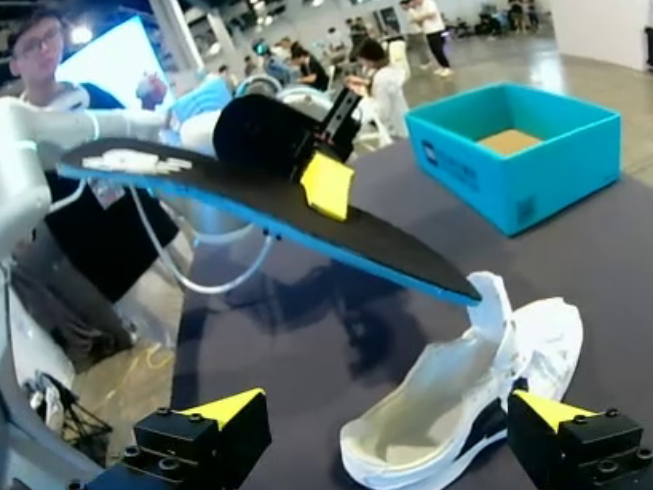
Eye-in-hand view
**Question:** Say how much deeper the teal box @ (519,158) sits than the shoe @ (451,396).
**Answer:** About 14 cm.

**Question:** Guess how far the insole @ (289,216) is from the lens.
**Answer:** About 14 cm.

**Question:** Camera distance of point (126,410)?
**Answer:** About 170 cm.

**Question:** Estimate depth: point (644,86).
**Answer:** About 243 cm.

